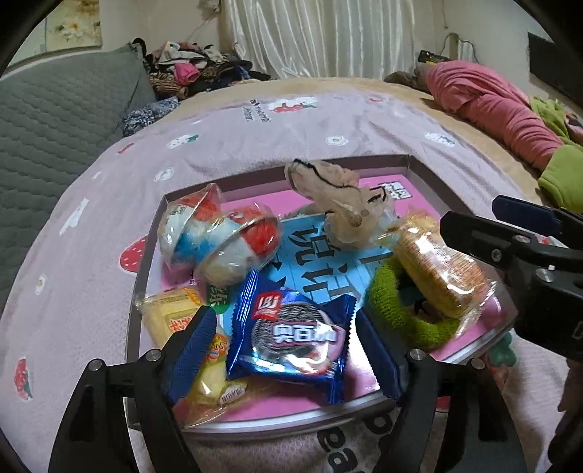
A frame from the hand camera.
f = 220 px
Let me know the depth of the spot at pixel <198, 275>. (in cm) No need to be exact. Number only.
15
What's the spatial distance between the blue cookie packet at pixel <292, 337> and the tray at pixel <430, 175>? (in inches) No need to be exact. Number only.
9
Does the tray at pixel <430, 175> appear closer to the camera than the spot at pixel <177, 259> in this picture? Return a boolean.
False
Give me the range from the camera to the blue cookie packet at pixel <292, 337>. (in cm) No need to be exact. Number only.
11
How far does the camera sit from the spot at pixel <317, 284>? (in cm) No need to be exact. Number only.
17
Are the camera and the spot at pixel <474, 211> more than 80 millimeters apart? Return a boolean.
True
